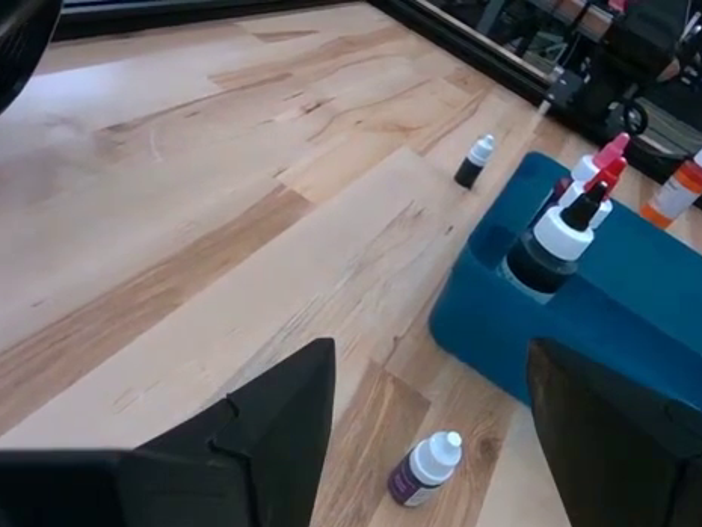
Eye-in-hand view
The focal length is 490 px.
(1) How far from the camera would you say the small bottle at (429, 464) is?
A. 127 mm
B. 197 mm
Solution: B.
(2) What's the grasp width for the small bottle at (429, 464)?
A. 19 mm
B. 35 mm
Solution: A.
